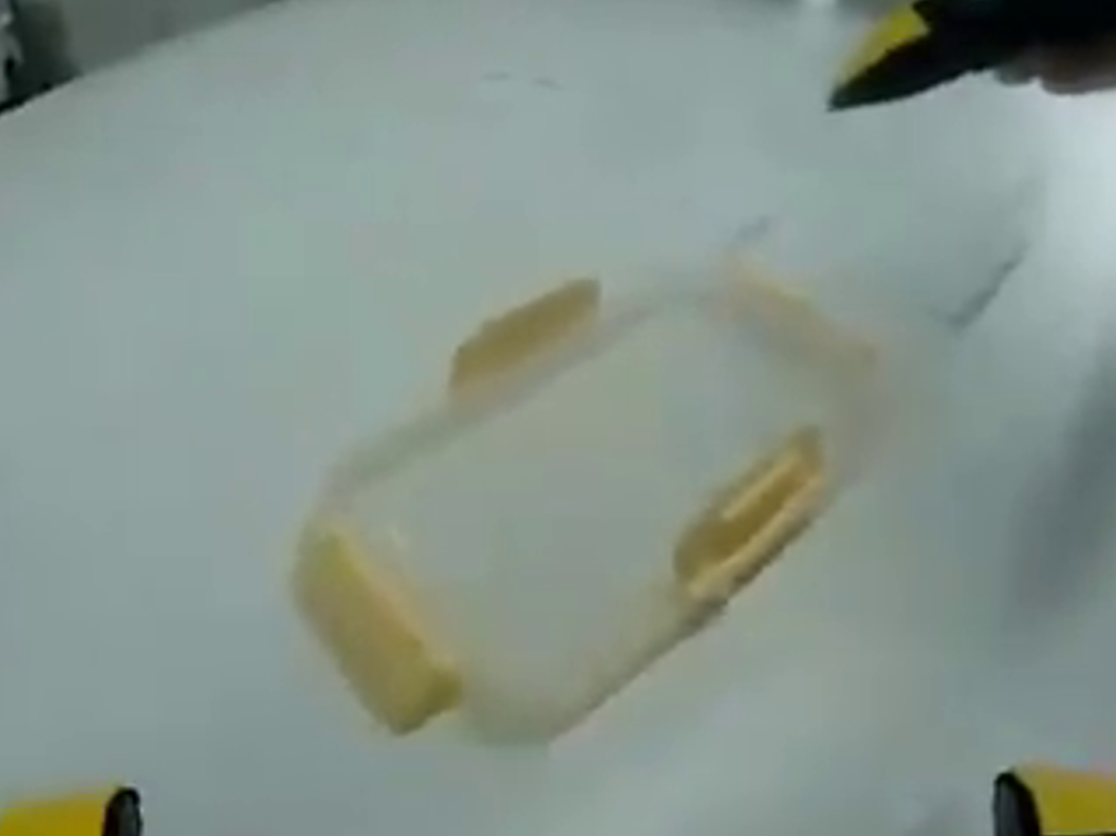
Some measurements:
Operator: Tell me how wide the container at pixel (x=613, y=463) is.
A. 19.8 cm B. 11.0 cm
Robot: B
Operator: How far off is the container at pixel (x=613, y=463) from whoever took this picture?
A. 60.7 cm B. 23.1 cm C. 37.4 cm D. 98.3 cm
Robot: B
